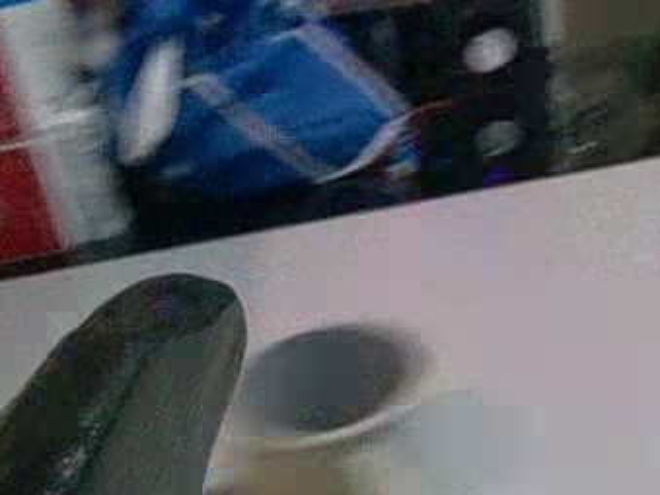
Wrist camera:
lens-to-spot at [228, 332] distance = 9.6 centimeters
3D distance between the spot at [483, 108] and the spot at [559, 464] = 66.4 centimeters
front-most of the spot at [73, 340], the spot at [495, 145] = the spot at [73, 340]
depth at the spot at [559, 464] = 34.0 centimeters
